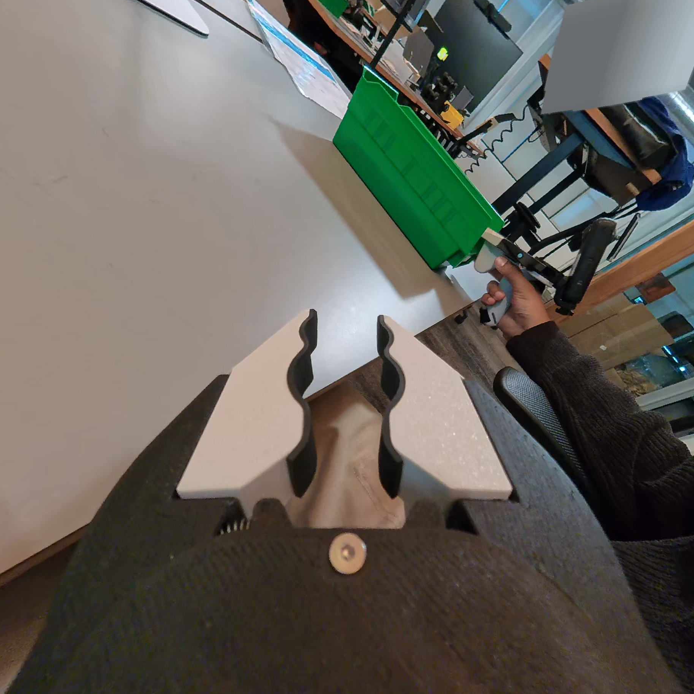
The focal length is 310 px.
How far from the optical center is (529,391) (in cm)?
38.0

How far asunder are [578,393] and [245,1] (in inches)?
36.83

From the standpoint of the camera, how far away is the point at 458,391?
88 millimetres

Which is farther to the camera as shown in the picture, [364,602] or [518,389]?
[518,389]

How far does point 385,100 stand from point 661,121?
62.32 inches

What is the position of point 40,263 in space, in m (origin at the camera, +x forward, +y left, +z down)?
(0.142, 0.139, -0.038)

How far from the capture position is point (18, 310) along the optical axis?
129 millimetres

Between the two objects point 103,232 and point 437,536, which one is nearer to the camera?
point 437,536

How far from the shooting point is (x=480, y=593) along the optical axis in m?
0.046

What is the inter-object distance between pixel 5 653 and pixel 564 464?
0.403 meters

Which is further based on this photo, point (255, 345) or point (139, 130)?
point (139, 130)

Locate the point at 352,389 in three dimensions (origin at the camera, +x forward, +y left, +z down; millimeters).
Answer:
(255, -5, 35)

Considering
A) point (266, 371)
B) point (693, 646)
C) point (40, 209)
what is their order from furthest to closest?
1. point (693, 646)
2. point (40, 209)
3. point (266, 371)

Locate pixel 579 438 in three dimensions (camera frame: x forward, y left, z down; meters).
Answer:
(0.368, -0.284, 0.111)

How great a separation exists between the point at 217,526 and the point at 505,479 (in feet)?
0.193

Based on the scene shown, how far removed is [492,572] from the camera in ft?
0.157

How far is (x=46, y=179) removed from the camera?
166 mm

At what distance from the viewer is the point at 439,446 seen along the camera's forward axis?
73 millimetres

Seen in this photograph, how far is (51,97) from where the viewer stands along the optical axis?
0.196 metres

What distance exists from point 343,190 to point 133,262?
312 mm

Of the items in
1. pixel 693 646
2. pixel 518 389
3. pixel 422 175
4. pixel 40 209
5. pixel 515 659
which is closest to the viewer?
pixel 515 659

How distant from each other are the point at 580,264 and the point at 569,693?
1.635 ft

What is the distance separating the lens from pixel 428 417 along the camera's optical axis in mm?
80
